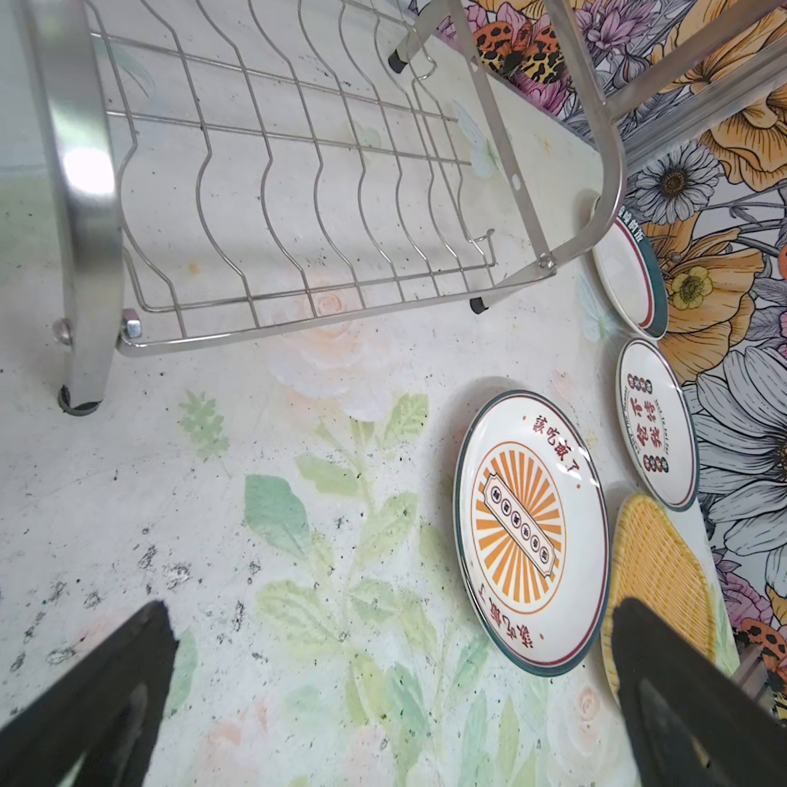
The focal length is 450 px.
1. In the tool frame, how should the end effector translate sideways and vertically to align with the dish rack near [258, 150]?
Left: 3.7 in, up: 3.1 in.
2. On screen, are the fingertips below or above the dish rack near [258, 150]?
Below.
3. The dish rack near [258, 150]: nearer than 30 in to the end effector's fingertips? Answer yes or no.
Yes.
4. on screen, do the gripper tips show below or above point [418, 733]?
Above.
